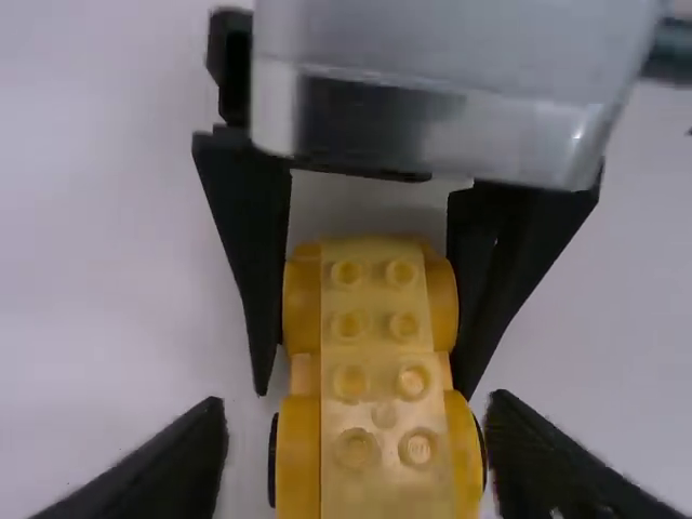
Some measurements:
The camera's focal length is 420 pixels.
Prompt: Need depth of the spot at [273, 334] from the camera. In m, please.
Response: 0.119 m

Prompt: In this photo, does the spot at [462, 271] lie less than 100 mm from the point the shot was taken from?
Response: nope

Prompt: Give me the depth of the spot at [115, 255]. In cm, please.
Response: 16.7 cm

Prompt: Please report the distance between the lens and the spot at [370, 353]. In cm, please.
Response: 11.0 cm

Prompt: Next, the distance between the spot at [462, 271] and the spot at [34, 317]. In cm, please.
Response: 15.6 cm

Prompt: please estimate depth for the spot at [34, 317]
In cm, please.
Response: 15.4 cm

